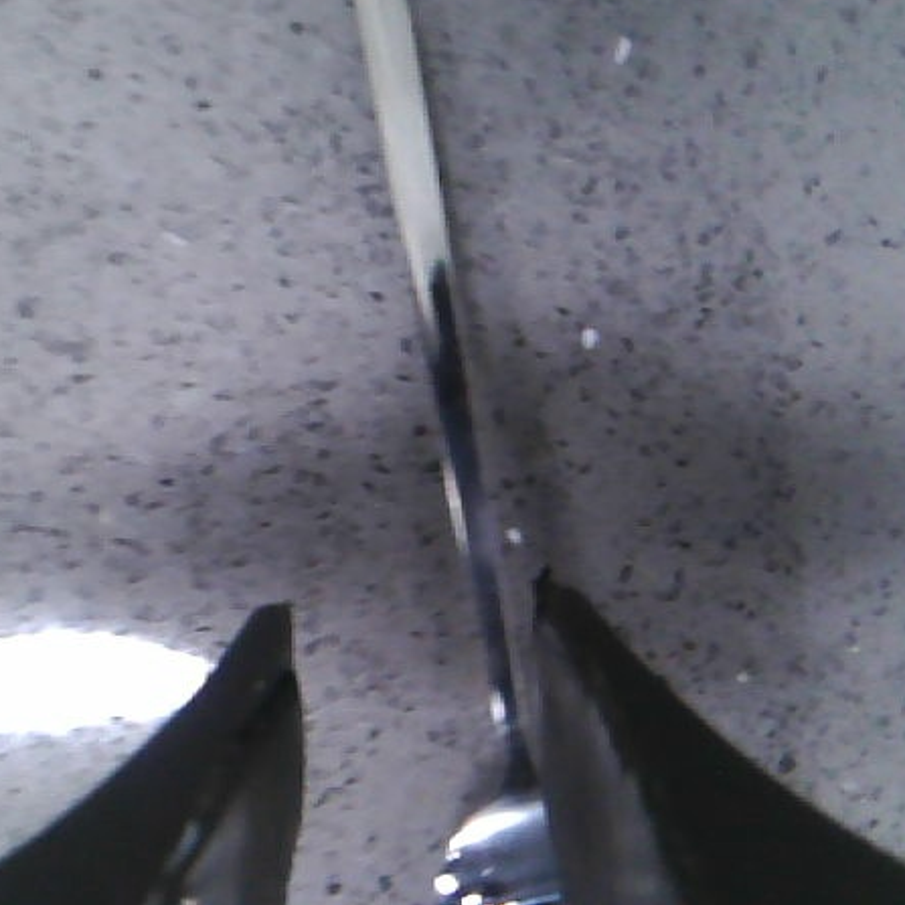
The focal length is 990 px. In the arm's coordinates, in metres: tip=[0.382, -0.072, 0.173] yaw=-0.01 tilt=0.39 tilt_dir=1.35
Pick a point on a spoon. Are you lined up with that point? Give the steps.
Spoon: at (499, 865)
Going straight down, the gripper lands at: (395, 588)
Error right in the image ≈ 0.016 m
Error up in the image ≈ -0.049 m
Image right, in the arm's axes = (cos(yaw), sin(yaw)) = (cos(-0.01), sin(-0.01)) = (1.000, -0.010)
Image up, in the arm's axes = (-sin(yaw), cos(yaw)) = (0.010, 1.000)
Move = error right × image right + error up × image up = 0.016 × (1.000, -0.010) + (-0.049) × (0.010, 1.000) = (0.016, -0.049) m
Goal = tip + move = (0.382, -0.072) + (0.016, -0.049) = (0.398, -0.121) m
Length of the move = √(0.016² + (-0.049)²) = 0.052 m
Lined up (within 0.02 m)? 0.052 ≥ 0.02, so no
